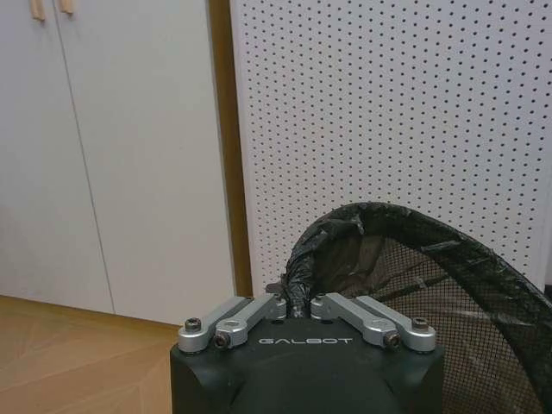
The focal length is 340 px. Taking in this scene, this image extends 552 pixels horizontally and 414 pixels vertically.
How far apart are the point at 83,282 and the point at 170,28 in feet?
2.432

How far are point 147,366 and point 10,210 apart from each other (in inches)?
24.77

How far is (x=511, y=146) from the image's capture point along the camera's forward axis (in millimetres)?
535

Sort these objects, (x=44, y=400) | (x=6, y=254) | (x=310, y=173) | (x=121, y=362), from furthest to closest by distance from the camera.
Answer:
(x=6, y=254)
(x=121, y=362)
(x=44, y=400)
(x=310, y=173)

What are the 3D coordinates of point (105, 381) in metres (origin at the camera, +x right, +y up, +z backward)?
(-0.413, -0.404, -0.803)

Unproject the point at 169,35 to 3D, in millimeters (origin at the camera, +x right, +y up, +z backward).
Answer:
(-224, 363, -691)

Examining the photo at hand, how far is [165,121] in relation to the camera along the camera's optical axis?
74.8 centimetres

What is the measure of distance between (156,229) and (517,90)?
0.779 meters

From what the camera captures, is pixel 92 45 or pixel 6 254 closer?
pixel 92 45

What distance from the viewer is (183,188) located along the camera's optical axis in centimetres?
78.2

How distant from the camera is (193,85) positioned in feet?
2.311

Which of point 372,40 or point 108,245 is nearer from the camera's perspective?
point 372,40

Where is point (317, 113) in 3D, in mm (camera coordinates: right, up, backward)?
(74, 186, -636)

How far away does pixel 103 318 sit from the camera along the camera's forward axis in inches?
41.85

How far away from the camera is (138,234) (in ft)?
2.838

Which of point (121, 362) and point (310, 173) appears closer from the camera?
point (310, 173)

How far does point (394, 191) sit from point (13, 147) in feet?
3.298

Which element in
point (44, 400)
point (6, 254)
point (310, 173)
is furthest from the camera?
point (6, 254)

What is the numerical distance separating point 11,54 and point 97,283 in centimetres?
63.0

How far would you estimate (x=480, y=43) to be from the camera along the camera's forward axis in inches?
20.34

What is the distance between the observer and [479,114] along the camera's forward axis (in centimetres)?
54.1

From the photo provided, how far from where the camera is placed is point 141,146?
0.789 m

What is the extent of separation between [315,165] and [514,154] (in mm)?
330
